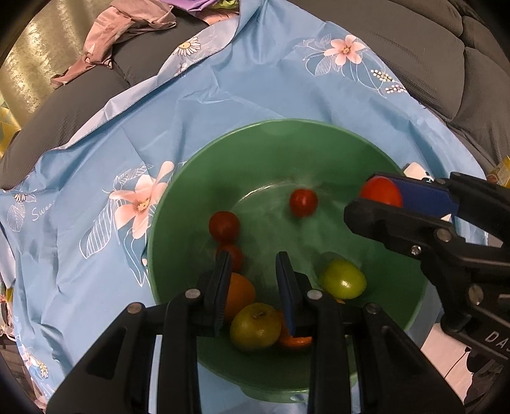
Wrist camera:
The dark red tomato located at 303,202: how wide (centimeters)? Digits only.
2.8
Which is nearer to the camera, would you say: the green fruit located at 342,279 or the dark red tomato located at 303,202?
green fruit
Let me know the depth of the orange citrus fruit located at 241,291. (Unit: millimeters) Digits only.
140
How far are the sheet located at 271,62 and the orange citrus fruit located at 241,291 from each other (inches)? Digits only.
20.5
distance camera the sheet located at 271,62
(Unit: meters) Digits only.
0.406
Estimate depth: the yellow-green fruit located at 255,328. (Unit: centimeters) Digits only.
10.7
